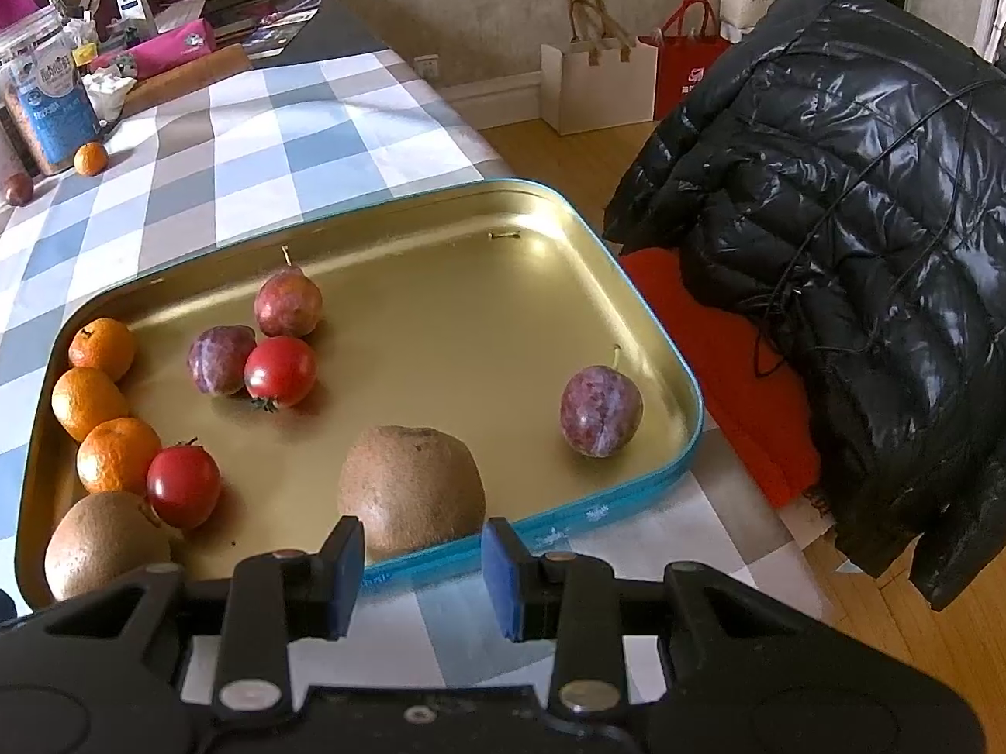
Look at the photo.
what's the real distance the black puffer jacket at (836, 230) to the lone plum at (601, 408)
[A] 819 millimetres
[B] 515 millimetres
[B] 515 millimetres
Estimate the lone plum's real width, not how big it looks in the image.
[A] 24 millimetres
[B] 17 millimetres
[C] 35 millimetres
[C] 35 millimetres
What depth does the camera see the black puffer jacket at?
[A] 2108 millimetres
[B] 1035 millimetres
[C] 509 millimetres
[C] 509 millimetres
